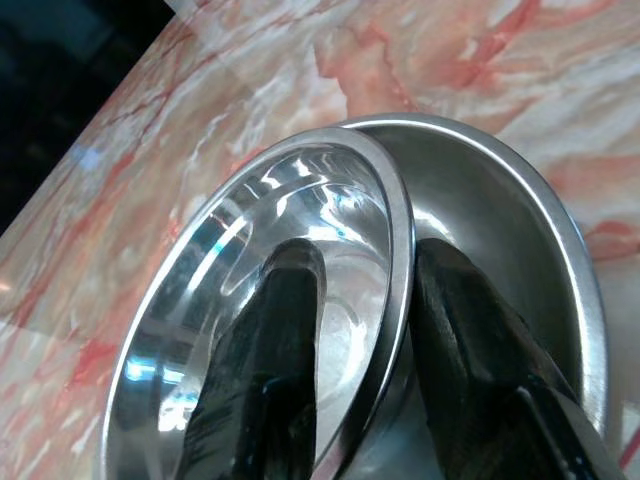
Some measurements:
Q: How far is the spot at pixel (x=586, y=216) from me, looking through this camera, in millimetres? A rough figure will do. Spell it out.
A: One hundred thirty-two millimetres.
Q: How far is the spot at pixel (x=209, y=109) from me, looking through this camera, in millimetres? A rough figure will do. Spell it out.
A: Three hundred ninety-nine millimetres.
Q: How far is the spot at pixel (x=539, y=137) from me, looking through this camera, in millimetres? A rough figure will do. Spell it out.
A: One hundred sixty millimetres.
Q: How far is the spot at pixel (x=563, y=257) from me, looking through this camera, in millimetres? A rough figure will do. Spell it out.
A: One hundred six millimetres.
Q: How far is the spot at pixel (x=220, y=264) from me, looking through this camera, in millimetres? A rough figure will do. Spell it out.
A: One hundred eighty-nine millimetres.
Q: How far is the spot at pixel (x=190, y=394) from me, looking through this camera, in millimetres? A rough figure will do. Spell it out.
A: One hundred seventy-one millimetres.
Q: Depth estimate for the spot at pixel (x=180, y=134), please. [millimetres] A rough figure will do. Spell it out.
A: Four hundred sixteen millimetres.
